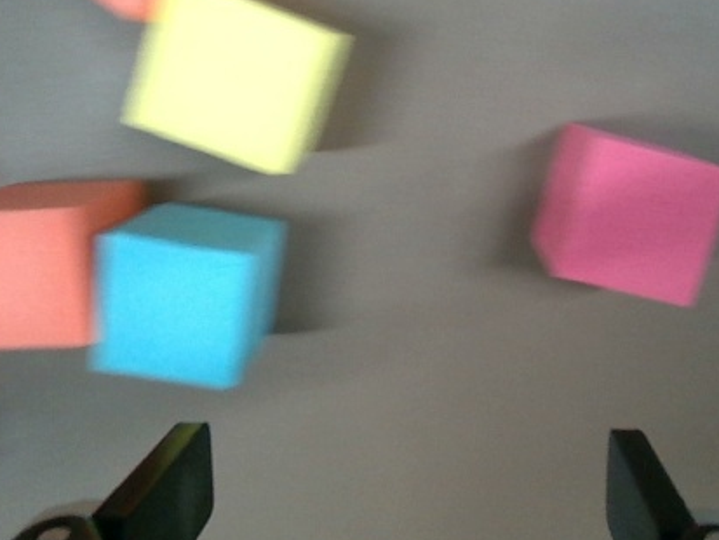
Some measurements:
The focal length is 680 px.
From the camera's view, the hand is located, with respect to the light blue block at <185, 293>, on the right.
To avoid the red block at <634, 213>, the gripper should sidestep left.
